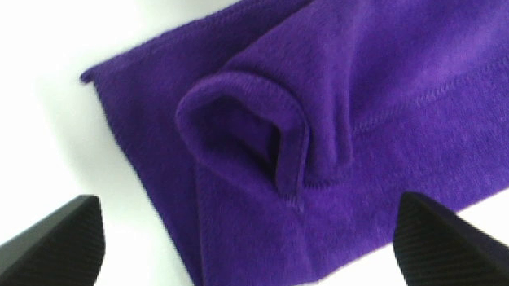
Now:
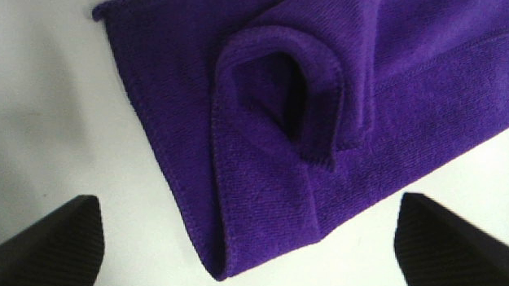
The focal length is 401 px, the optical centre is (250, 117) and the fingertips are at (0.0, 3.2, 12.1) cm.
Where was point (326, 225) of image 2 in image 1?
[324, 265]
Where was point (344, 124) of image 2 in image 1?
[316, 161]
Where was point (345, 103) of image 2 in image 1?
[311, 140]
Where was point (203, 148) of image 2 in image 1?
[189, 188]
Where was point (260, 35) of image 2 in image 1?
[209, 82]
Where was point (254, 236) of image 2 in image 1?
[233, 273]
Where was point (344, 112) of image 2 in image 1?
[312, 148]
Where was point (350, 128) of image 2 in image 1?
[325, 164]
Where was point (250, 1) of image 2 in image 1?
[221, 49]
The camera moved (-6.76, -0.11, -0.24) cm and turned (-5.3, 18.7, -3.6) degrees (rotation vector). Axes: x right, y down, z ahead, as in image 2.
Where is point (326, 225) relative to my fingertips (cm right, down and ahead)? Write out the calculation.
Same point in image 1: (324, 265)
Lens distortion: small
Corrected for the turn = (324, 265) rotated by (5.3, -18.7, 3.6) degrees = (184, 224)
Disparity in x = 184 - 326 = -142 px
Pixels from centre = 184 - 250 = -66 px
Depth = (focal length * move right - pixels from centre * move ahead) / disparity = (401 * (-6.76) - (-66) * (-0.24)) / (-142) = (-2710.76 - 15.84) / (-142) = -2726.6 / (-142) = 19.2 cm
Right of the camera = (x - centre x) * depth / focal length = (326 - 250) * 19.2 / 401 = 3.6 cm
Down from the camera = (y - centre y) * depth / focal length = (225 - 117) * 19.2 / 401 = 5.2 cm
Offset = (right, down, depth) - fingertips = (3.6, 5.2, 19.2) - (0.0, 3.2, 12.1) = (3.6, 2.0, 7.1) cm
Between the fingers? no
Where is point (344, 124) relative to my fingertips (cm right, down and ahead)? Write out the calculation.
Same point in image 1: (316, 161)
Lens distortion: small
Corrected for the turn = (316, 161) rotated by (5.3, -18.7, 3.6) degrees = (182, 123)
Disparity in x = 182 - 344 = -162 px
Pixels from centre = 182 - 250 = -68 px
Depth = (focal length * move right - pixels from centre * move ahead) / disparity = (401 * (-6.76) - (-68) * (-0.24)) / (-162) = (-2710.76 - 16.32) / (-162) = -2727.08 / (-162) = 16.8 cm
Right of the camera = (x - centre x) * depth / focal length = (344 - 250) * 16.8 / 401 = 3.9 cm
Down from the camera = (y - centre y) * depth / focal length = (124 - 117) * 16.8 / 401 = 0.3 cm
Offset = (right, down, depth) - fingertips = (3.9, 0.3, 16.8) - (0.0, 3.2, 12.1) = (3.9, -2.9, 4.7) cm
Between the fingers? no
